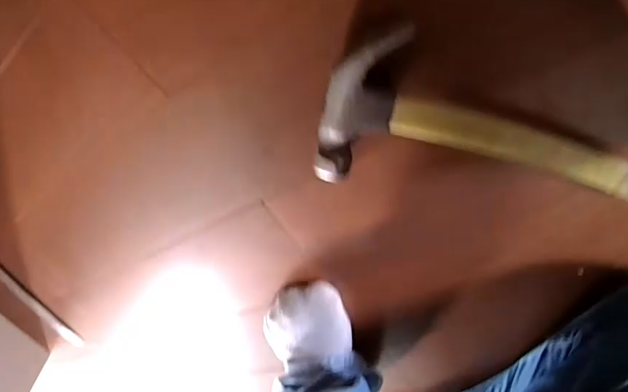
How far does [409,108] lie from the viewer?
1.020 ft

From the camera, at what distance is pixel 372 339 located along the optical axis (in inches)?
22.12

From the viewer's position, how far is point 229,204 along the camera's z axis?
0.414 m

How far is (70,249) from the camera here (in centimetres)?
48.9

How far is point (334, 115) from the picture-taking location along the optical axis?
309 mm

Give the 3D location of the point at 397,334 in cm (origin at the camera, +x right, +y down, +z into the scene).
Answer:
(10.9, 16.7, 54.0)

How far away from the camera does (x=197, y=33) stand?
30.7 cm

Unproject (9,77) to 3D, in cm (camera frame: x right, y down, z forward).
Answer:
(-26.6, -11.6, 33.1)

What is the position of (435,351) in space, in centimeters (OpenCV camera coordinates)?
(16.3, 19.0, 53.8)

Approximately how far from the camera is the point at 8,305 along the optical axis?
1.993 ft

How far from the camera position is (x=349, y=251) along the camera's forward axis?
1.425ft

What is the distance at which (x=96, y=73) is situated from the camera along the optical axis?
33.3 centimetres
